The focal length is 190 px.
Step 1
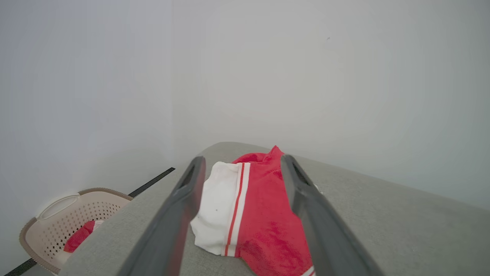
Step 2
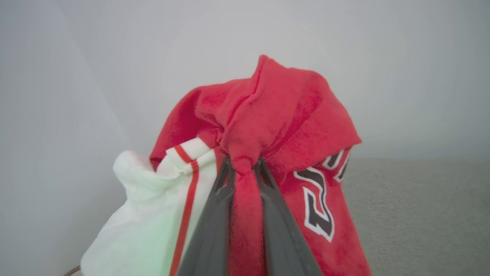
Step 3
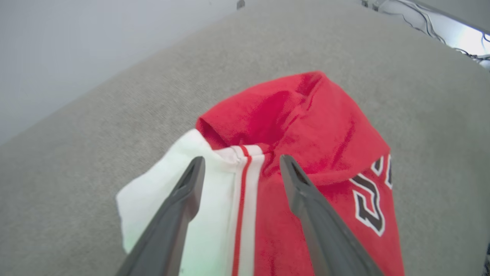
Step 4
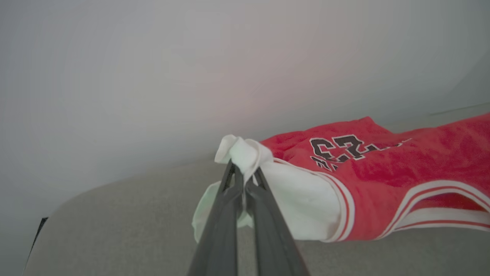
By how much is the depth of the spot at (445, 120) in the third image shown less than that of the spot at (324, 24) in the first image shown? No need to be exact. 294 millimeters
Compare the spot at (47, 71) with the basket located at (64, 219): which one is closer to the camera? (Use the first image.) the spot at (47, 71)
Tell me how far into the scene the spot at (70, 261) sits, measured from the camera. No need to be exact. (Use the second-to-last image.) approx. 147 millimeters
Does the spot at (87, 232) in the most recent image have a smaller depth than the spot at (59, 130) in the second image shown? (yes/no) yes
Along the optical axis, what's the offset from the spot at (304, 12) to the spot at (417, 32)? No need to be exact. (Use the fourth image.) approx. 61 millimeters
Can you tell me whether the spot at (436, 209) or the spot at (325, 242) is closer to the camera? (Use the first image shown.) the spot at (325, 242)
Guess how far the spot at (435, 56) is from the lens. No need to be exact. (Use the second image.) approx. 378 millimeters
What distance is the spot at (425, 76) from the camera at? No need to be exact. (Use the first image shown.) approx. 513 millimeters
